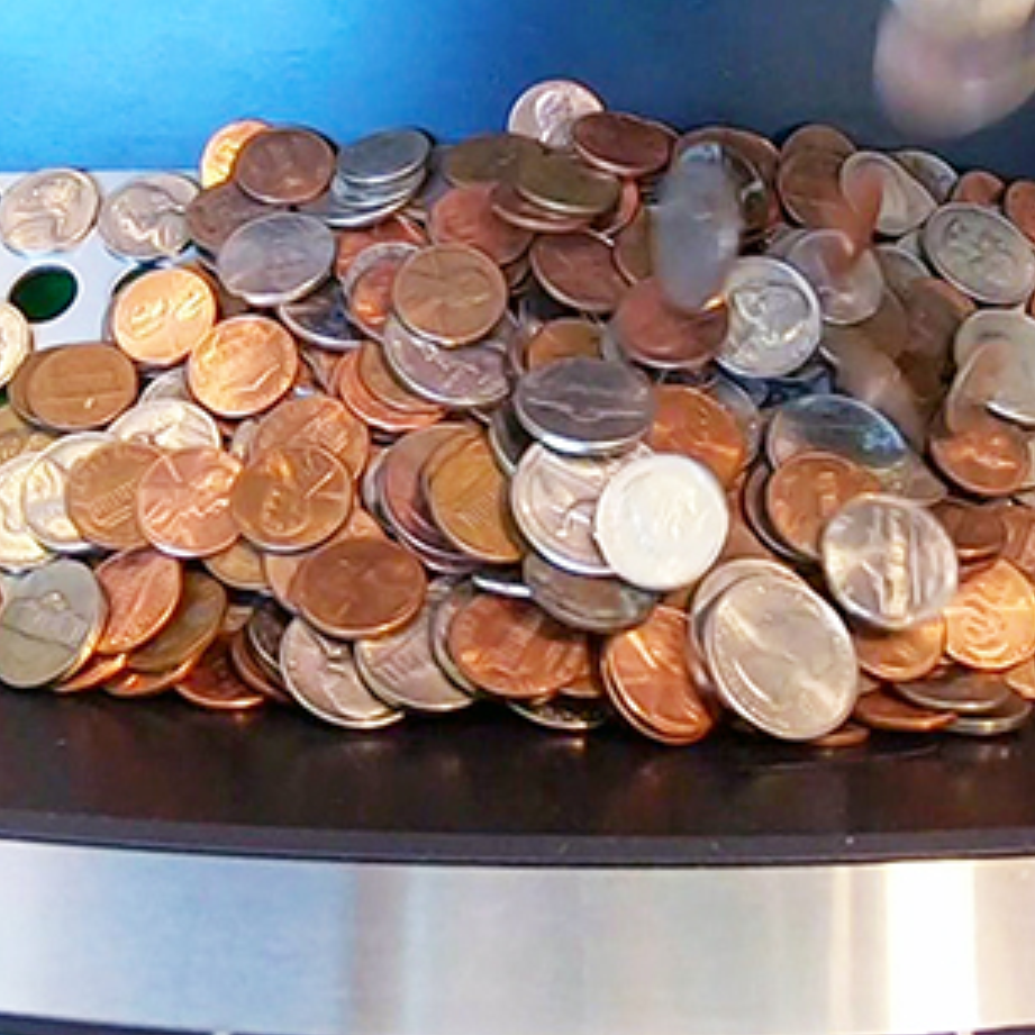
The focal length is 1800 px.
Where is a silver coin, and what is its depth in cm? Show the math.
Position in the image: (780, 655)
Edge pixels: (723, 591), (837, 726)
Size in the image = √((837 - 723)² + (726 - 591)²) = 177 px
Real size ≈ 2.4 cm
Depth = focal length × real size / size in the image = 1800 × 2.4 / 177 = 24.4 cm
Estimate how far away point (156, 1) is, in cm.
28.2
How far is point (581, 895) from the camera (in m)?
0.196
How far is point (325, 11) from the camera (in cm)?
28.7
